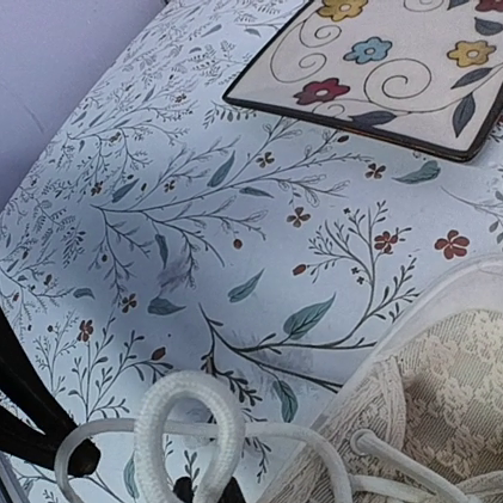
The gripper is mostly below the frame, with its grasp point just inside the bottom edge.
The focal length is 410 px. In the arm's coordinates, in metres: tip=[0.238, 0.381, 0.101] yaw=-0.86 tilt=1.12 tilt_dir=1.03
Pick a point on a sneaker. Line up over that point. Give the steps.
Sneaker: at (454, 427)
Going straight down, the gripper lands at: (273, 496)
Offset right in the image ≈ 0.061 m
Offset up in the image ≈ 0.013 m
Image right, in the arm's axes = (cos(yaw), sin(yaw)) = (cos(-0.86), sin(-0.86)) = (0.652, -0.758)
Image up, in the arm's axes = (-sin(yaw), cos(yaw)) = (0.758, 0.652)
Move = offset right × image right + offset up × image up = 0.061 × (0.652, -0.758) + 0.013 × (0.758, 0.652) = (0.050, -0.038) m
Target = tip + move = (0.238, 0.381) + (0.050, -0.038) = (0.288, 0.343) m
Length of the move = √(0.050² + (-0.038)²) = 0.063 m
Lined up before moving (within 0.02 m)? 0.063 ≥ 0.02, so no
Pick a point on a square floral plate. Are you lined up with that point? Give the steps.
Square floral plate: at (417, 74)
Going straight down, the gripper lands at: (273, 496)
Offset right in the image ≈ 0.120 m
Offset up in the image ≈ 0.224 m
Image right, in the arm's axes = (cos(yaw), sin(yaw)) = (cos(-0.86), sin(-0.86)) = (0.652, -0.758)
Image up, in the arm's axes = (-sin(yaw), cos(yaw)) = (0.758, 0.652)
Move = offset right × image right + offset up × image up = 0.120 × (0.652, -0.758) + 0.224 × (0.758, 0.652) = (0.248, 0.055) m
Target = tip + move = (0.238, 0.381) + (0.248, 0.055) = (0.486, 0.436) m
Length of the move = √(0.248² + 0.055²) = 0.254 m
Lined up (within 0.02 m)? 0.254 ≥ 0.02, so no
